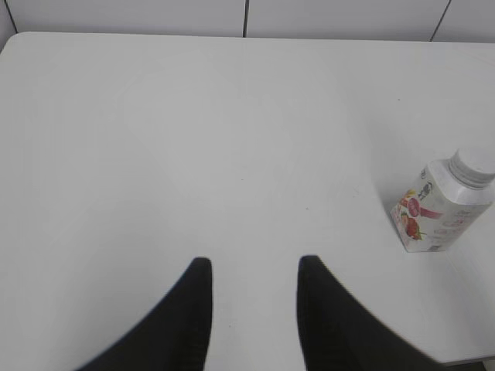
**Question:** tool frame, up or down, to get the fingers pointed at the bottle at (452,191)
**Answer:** down

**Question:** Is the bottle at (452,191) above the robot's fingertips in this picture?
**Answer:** Yes

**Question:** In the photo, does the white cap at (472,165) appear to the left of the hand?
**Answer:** No

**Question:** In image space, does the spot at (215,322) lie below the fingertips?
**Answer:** Yes

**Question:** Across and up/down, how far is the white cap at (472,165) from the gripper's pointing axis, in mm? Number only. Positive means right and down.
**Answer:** (+197, +41)

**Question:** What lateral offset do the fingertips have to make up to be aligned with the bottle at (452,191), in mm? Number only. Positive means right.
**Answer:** +186

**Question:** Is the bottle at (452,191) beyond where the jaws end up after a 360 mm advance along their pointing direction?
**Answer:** No

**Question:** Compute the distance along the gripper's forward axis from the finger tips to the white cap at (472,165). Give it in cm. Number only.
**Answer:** 22.5

